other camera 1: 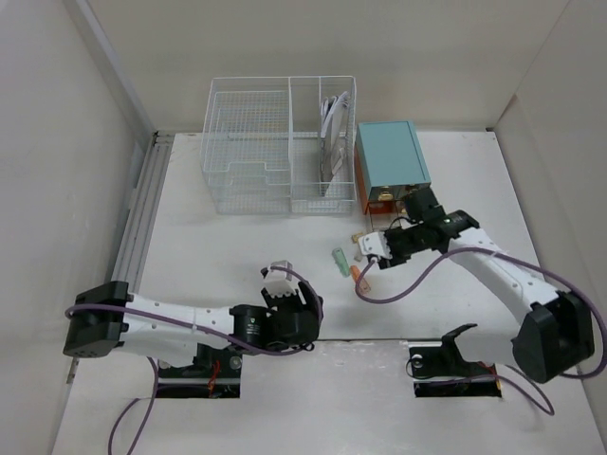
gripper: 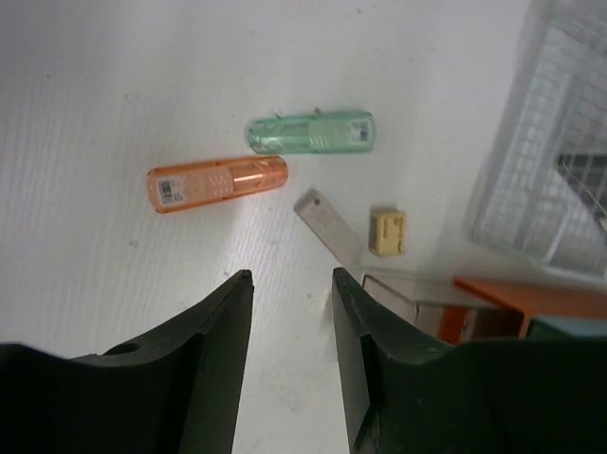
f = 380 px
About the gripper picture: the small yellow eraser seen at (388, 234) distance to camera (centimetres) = 26.9
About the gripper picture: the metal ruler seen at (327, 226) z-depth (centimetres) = 25.4
